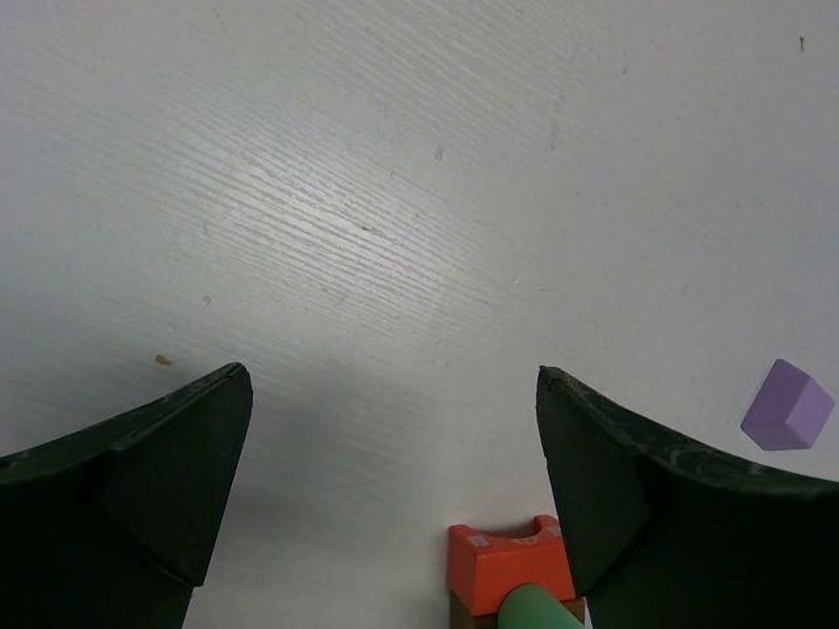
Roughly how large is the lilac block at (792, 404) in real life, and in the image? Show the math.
Physical span ≈ 5.2 cm
Endpoints: (768, 450), (809, 376)
Apparent span = sqrt((809 - 768)^2 + (450 - 376)^2) = 85 px
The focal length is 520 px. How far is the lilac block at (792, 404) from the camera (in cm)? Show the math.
Distance = focal length * physical span / apparent span = 520 * 5.2 / 85 = 31.8 cm
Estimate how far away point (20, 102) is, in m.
0.187
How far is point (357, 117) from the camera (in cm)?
22.8
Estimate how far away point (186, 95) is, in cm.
20.5
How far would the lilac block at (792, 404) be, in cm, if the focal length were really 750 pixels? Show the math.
Distance = focal length * physical span / apparent span = 750 * 5.2 / 85 = 45.9 cm
